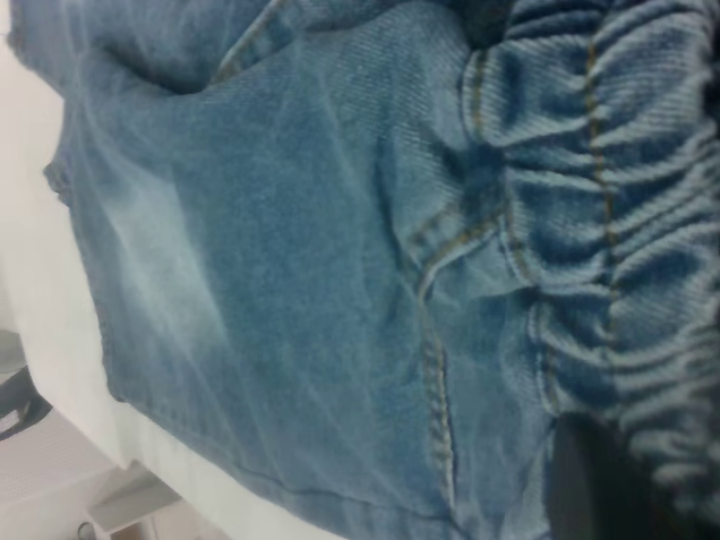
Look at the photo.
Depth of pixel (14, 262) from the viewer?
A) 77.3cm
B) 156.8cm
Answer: A
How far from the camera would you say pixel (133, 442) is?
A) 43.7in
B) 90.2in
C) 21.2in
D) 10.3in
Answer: C
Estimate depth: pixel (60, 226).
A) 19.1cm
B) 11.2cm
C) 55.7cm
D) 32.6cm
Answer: C
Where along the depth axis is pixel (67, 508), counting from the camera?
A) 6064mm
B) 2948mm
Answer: B
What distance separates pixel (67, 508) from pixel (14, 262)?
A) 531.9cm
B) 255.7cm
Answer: B
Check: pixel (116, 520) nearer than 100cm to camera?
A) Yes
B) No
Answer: B
